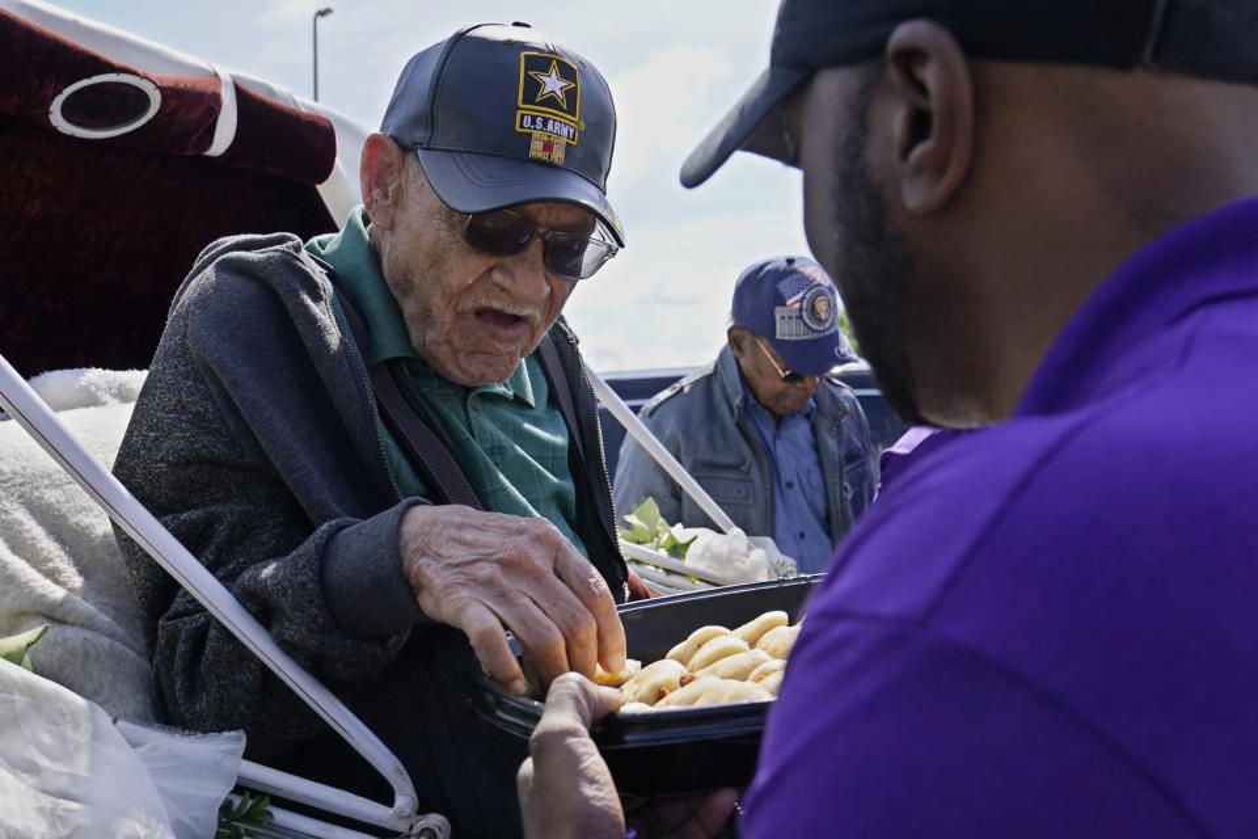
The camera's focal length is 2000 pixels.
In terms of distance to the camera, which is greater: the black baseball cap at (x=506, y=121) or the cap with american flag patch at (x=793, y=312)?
The cap with american flag patch, I'd say.

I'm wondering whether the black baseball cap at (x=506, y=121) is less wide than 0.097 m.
no

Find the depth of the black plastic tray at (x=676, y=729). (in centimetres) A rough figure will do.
Somewhere near 124 cm.

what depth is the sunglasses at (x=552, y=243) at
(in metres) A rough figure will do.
1.72 m from the camera.

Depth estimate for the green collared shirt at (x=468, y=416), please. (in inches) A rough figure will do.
The green collared shirt at (x=468, y=416) sits about 68 in away.

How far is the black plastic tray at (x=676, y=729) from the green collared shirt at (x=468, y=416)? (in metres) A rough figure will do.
Close to 0.54 m.

